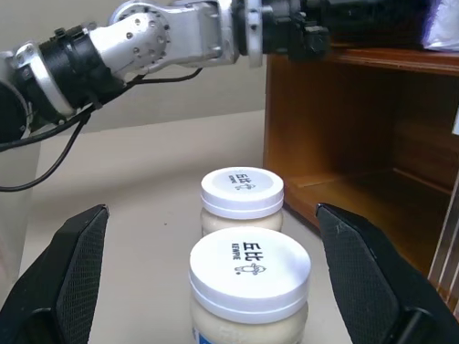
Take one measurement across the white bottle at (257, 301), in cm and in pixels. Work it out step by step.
Real span ≈ 5.1 cm
Opposite edges: (192, 301), (306, 301)
Apparent span = 306 − 192 = 114 px
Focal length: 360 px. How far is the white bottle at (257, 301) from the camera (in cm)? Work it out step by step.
Distance = focal length × real span / apparent span = 360 × 5.1 / 114 = 16.1 cm
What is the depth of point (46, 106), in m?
0.295
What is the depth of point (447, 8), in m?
0.217
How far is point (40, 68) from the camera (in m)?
0.280
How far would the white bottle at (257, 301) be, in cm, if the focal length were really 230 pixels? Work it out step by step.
Distance = focal length × real span / apparent span = 230 × 5.1 / 114 = 10.3 cm
